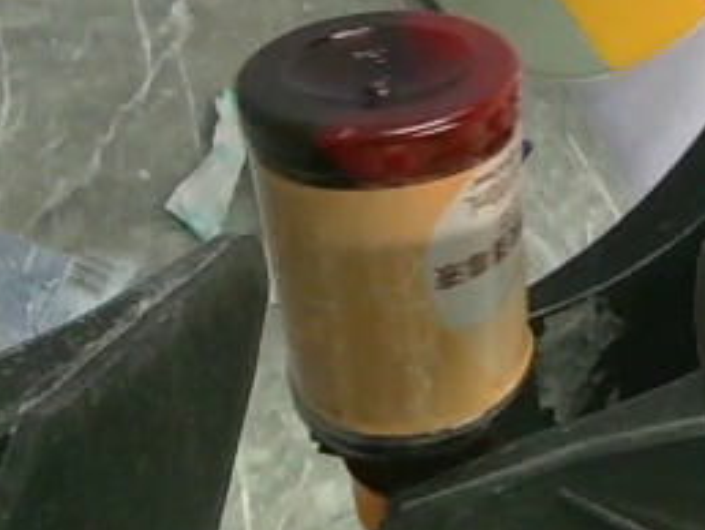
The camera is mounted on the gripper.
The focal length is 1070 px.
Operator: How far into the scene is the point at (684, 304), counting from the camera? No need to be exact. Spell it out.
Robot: twenty-four centimetres
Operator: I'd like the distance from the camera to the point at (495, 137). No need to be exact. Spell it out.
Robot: sixteen centimetres
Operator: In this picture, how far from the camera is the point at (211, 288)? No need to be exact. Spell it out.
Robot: thirteen centimetres
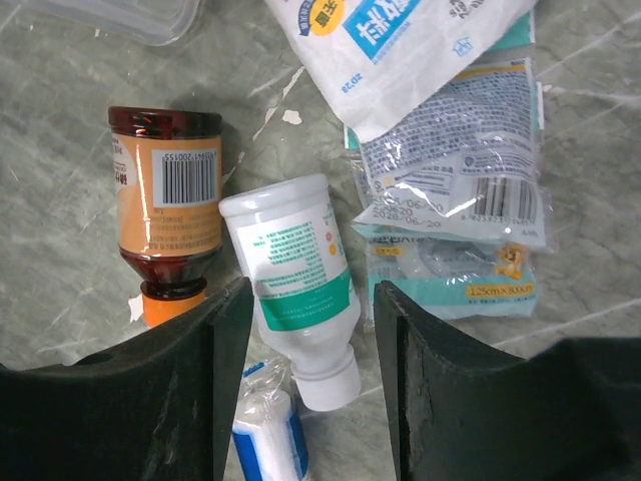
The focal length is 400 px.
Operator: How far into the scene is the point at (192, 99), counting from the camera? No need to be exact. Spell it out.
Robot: nineteen centimetres
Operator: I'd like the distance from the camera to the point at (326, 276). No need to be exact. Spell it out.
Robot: fifteen centimetres
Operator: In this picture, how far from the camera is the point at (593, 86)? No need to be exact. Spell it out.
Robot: fifteen centimetres
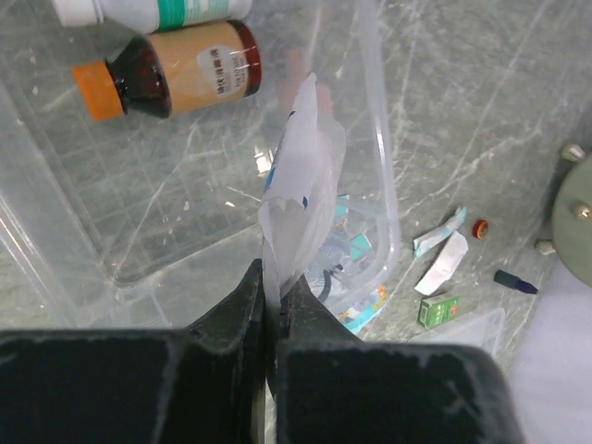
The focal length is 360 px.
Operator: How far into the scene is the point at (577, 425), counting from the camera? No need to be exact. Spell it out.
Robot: sixty-six centimetres
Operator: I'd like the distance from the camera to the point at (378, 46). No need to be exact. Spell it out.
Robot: thirty-one centimetres
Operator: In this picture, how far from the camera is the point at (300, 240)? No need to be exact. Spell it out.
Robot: eleven centimetres
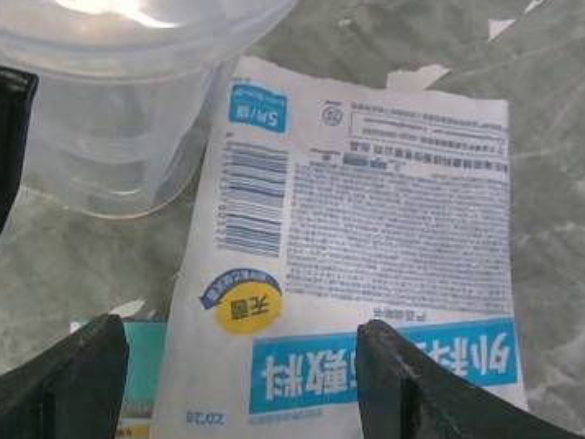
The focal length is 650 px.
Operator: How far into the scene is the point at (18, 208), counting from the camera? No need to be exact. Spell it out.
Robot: sixteen centimetres
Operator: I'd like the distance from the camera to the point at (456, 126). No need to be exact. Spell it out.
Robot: eighteen centimetres
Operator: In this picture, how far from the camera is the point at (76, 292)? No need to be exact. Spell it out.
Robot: sixteen centimetres
